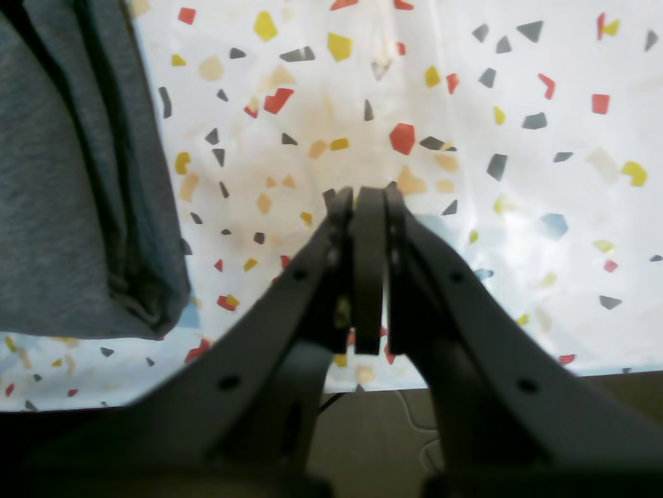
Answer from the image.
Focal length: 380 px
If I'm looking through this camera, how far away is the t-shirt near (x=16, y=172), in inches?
I'd estimate 8.3 inches.

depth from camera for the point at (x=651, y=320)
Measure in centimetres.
I'd estimate 16.5 centimetres.

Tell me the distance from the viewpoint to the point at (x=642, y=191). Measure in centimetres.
About 15.3 centimetres.

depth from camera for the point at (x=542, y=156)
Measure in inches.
Maybe 6.4 inches.

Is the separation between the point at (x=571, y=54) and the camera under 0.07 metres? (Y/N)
N.

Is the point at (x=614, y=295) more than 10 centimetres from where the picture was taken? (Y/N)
Y.

